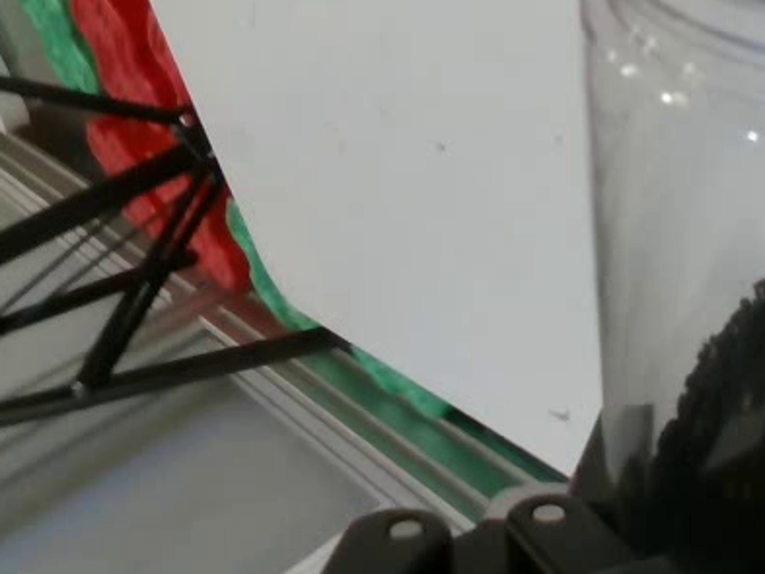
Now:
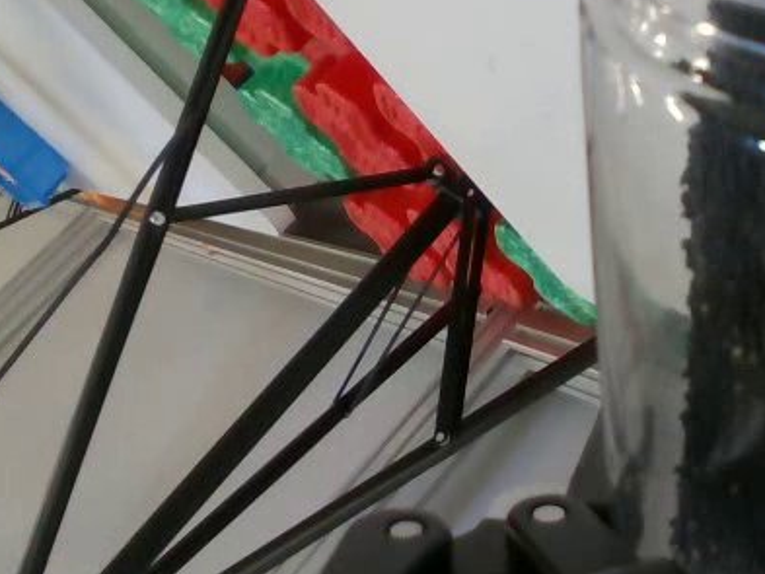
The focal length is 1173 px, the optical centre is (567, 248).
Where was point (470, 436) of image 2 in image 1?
[111, 396]
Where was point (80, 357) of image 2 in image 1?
out of view
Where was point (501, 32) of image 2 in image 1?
out of view
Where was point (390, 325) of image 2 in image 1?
[82, 258]
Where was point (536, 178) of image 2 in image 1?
[270, 156]
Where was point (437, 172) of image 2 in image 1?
[183, 120]
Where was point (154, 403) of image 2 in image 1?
out of view
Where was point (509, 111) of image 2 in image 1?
[262, 78]
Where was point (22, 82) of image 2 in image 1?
out of view
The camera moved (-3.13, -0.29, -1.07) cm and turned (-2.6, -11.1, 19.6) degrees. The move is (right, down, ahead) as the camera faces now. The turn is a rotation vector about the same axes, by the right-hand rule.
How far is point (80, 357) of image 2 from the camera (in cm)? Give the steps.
Same point in image 1: out of view, so can't triangulate
Estimated depth ≈ 193.7 cm
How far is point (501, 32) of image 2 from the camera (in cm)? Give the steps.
Same point in image 1: out of view, so can't triangulate
Estimated depth ≈ 53.6 cm
